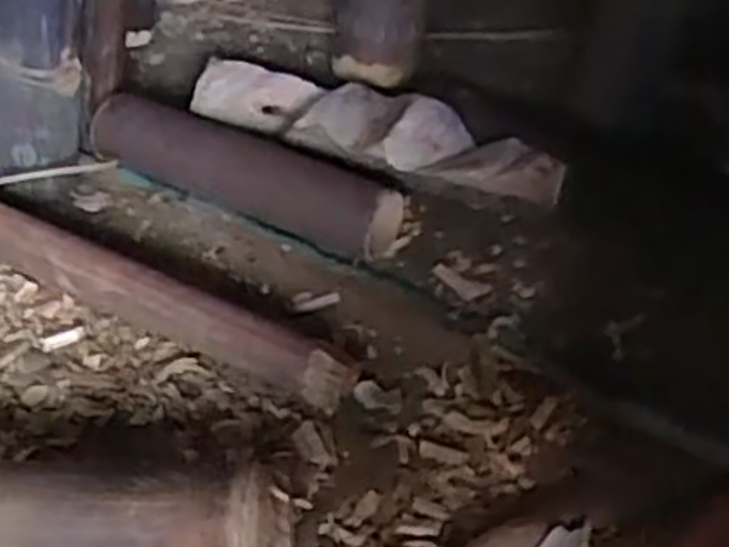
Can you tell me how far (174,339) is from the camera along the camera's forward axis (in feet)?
2.157

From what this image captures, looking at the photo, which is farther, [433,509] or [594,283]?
[594,283]

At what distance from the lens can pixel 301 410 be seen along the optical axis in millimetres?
638

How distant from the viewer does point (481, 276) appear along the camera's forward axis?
2.375 feet

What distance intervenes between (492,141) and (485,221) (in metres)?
0.071

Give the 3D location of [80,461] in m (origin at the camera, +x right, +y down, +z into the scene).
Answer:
(-0.178, 0.118, 0.612)

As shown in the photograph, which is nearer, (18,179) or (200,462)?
(200,462)

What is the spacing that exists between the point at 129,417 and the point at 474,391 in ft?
0.731

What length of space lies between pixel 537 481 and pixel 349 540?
0.385 ft

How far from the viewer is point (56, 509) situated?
0.529 metres

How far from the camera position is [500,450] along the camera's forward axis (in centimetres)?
62.0

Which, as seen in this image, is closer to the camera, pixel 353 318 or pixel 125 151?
pixel 353 318

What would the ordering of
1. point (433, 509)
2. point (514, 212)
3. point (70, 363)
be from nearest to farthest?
point (433, 509) < point (70, 363) < point (514, 212)

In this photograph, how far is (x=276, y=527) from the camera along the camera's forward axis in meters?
0.530

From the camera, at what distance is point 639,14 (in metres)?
0.725

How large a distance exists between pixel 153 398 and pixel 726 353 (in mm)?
370

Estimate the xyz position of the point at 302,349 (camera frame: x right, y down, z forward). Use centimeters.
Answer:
(-3.9, 4.8, 62.6)

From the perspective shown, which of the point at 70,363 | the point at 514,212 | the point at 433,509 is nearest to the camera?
the point at 433,509

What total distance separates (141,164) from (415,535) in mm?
356

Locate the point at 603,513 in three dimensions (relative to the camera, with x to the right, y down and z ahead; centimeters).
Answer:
(13.5, 13.7, 58.5)

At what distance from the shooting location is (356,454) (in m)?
0.616

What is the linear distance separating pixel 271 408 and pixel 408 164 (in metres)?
0.222

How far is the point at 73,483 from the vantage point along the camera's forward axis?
1.763ft
